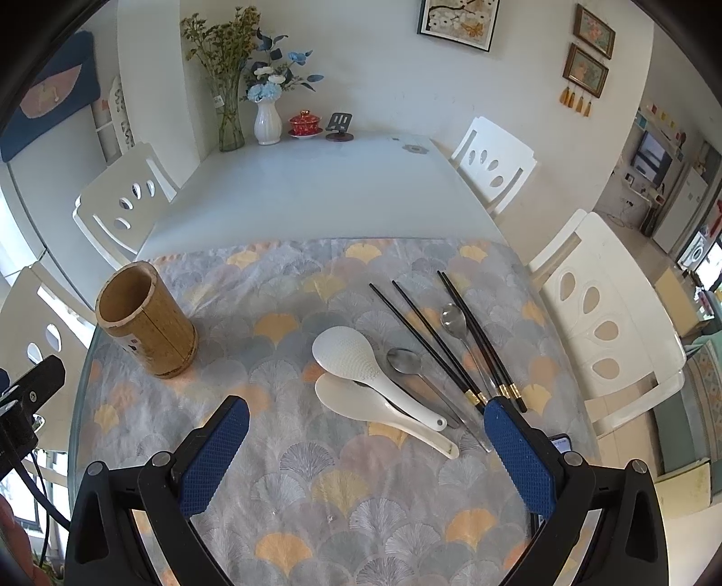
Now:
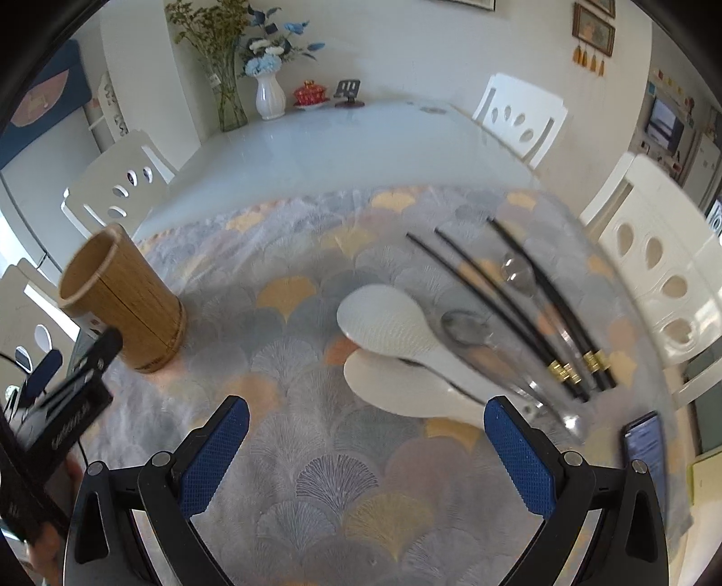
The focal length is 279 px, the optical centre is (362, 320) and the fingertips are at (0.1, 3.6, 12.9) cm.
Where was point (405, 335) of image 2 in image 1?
[358, 364]
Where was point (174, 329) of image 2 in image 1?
[190, 346]
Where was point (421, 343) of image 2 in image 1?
[369, 371]
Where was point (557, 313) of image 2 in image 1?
[482, 352]
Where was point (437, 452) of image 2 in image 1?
[376, 445]
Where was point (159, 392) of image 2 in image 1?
[176, 393]
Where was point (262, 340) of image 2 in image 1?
[258, 360]
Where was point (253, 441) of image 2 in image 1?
[250, 431]
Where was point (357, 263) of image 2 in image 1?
[329, 306]
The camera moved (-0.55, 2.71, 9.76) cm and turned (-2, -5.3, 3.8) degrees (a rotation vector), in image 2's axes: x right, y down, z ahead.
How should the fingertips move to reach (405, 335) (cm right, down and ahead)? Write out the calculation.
Same point in image 1: (358, 364)
Lens distortion: small
With the camera's turn undone = (358, 364) rotated by (2, 5.3, -3.8) degrees = (386, 354)
Shift in x = 386 - 405 = -19 px
Pixels from centre = 386 - 362 = 24 px
Depth = (focal length · move right - pixels from centre · move ahead) / shift = (279 · (-0.55) - 24 · 9.76) / (-19) = (-153.45 - 234.24) / (-19) = -387.69 / (-19) = 20.4 cm
Right of the camera = (x - centre x) · depth / focal length = (405 - 362) · 20.4 / 279 = 3.1 cm
Down from the camera = (y - centre y) · depth / focal length = (335 - 320) · 20.4 / 279 = 1.1 cm
From the fingertips = (right, down, depth) - fingertips = (3.1, 1.1, 20.4) - (0.1, 3.6, 12.9) = (3.0, -2.5, 7.5) cm
Is that point where the fingertips would close? no
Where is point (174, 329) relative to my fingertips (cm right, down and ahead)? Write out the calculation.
Same point in image 1: (190, 346)
Lens distortion: significant, but it mostly cancels in the depth
With the camera's turn undone = (190, 346) rotated by (2, 5.3, -3.8) degrees = (226, 345)
Shift in x = 226 - 174 = 52 px
Pixels from centre = 226 - 362 = -136 px
Depth = (focal length · move right - pixels from centre · move ahead) / shift = (279 · (-0.55) - (-136) · 9.76) / 52 = (-153.45 - (-1327.36)) / 52 = 1173.91 / 52 = 22.6 cm
Right of the camera ≈ -18.3 cm
Down from the camera ≈ 0.9 cm
From the fingertips = (right, down, depth) - fingertips = (-18.3, 0.9, 22.6) - (0.1, 3.6, 12.9) = (-18.4, -2.7, 9.7) cm
Is that point where the fingertips would close? no
